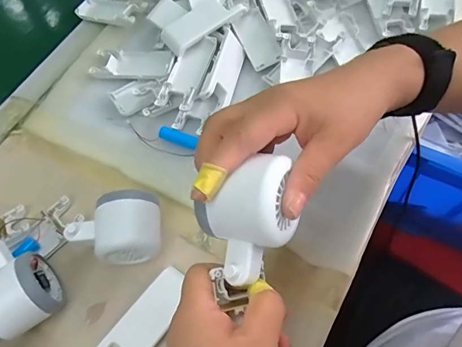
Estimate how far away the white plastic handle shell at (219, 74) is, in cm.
47.7
